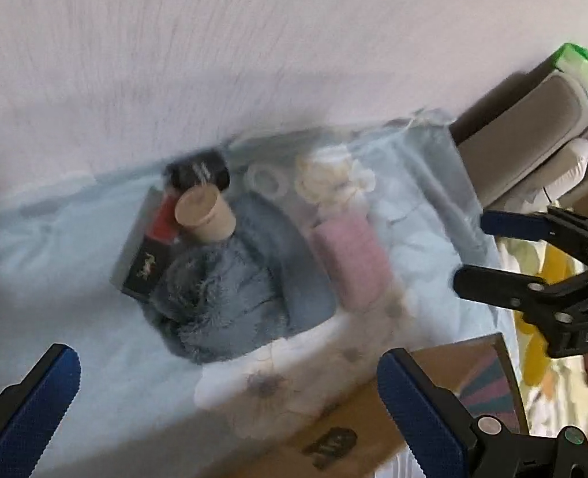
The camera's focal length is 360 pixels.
[INFO] point (x=377, y=141) depth (from camera): 39.8 cm
[INFO] depth reading for point (x=436, y=291): 37.5 cm
[INFO] estimated depth of point (x=365, y=200): 36.3 cm
[INFO] point (x=369, y=272) depth: 29.7 cm
[INFO] depth order point (x=321, y=450) vs point (x=295, y=292) - farther: Point (x=295, y=292)
[INFO] range to point (x=57, y=192): 19.2 cm
